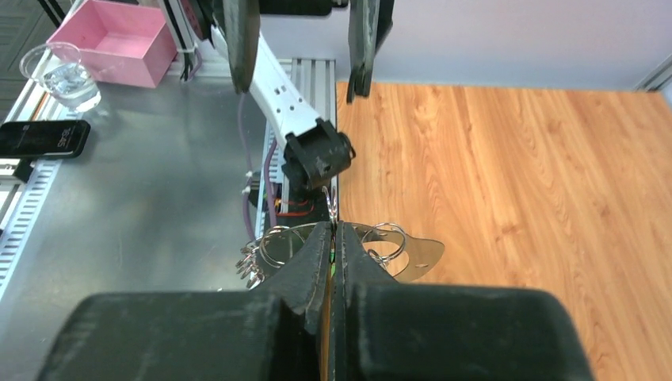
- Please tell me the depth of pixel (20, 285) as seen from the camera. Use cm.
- It's about 47.2cm away.
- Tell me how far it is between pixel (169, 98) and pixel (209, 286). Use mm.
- About 379mm, straight-line.
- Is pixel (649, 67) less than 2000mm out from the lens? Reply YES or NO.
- YES
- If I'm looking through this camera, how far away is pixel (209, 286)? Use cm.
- About 48.5cm from the camera.
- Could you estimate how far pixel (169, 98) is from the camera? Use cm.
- Looks like 64.8cm.
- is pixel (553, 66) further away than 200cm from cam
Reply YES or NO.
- NO
